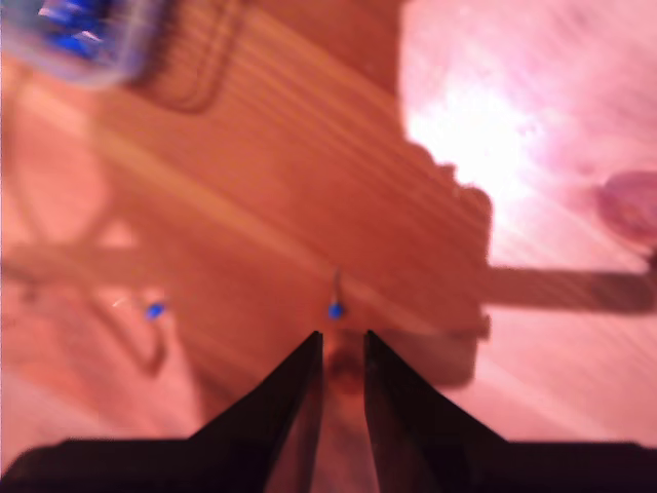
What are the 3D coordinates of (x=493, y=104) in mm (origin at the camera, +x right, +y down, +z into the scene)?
(38, -35, 112)

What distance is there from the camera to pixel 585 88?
10.9cm

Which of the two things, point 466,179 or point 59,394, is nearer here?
point 466,179

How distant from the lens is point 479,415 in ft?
0.466

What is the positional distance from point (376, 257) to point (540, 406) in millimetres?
68

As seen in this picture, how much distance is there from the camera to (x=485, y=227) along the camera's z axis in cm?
12.2

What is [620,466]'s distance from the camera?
0.175ft

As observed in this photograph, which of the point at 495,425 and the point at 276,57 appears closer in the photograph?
the point at 276,57

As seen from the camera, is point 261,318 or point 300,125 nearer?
point 300,125

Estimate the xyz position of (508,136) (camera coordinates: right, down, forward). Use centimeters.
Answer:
(4.2, -2.8, 11.4)

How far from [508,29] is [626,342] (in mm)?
89

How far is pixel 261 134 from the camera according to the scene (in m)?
0.120

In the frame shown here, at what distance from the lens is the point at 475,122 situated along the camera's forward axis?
0.114m

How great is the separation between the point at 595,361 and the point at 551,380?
0.013m

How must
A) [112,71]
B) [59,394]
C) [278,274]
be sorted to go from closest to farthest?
[112,71] < [278,274] < [59,394]

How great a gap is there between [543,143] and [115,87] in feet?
0.355

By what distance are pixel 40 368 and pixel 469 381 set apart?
0.137 metres

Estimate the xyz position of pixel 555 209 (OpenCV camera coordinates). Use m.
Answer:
(0.056, -0.010, 0.119)

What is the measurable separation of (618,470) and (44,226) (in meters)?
0.146

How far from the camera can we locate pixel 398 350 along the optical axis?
0.450ft

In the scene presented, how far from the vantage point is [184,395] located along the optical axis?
0.494 feet

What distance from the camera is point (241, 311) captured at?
0.138m

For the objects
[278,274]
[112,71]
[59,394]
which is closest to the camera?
[112,71]
